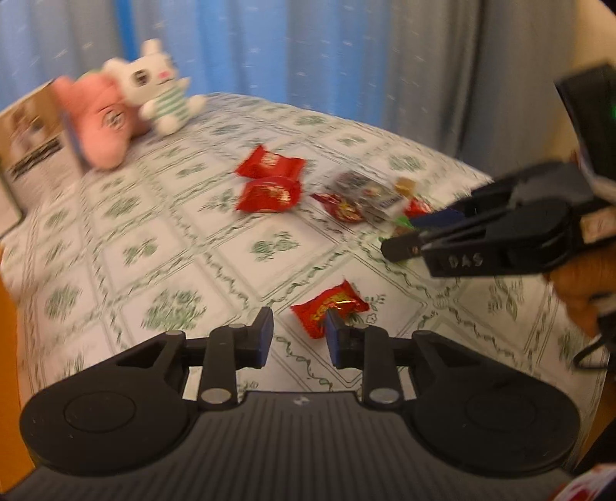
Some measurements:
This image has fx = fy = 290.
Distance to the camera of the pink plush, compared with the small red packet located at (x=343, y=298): farther.
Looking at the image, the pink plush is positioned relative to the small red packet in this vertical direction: up.
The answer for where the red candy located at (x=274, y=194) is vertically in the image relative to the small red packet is up.
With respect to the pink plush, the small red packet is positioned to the right in the frame.
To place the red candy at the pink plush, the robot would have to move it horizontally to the left in the image.
